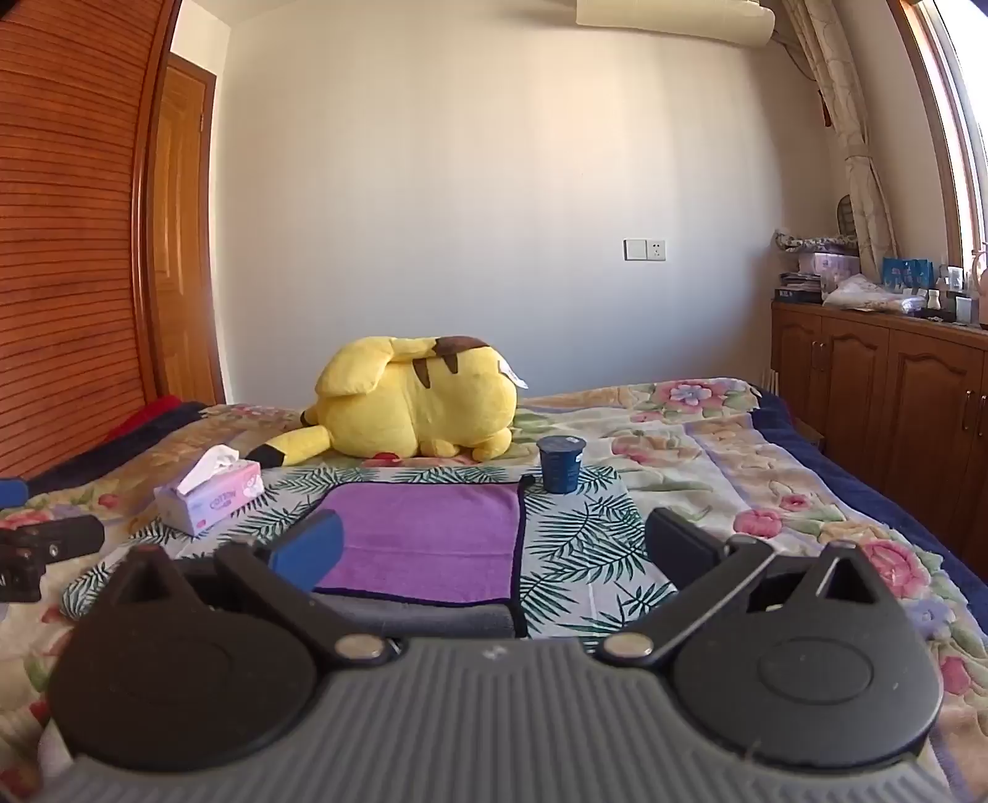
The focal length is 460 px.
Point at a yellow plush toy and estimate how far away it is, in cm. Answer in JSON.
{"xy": [433, 397], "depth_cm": 82.8}
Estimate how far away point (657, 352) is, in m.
1.802
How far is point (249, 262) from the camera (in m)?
1.830
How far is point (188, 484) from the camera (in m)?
0.497
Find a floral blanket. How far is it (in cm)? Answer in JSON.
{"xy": [684, 447], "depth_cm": 80.0}
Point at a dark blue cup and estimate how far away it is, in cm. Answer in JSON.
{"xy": [560, 453], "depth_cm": 61.0}
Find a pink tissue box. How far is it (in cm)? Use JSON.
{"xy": [193, 511], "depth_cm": 49.5}
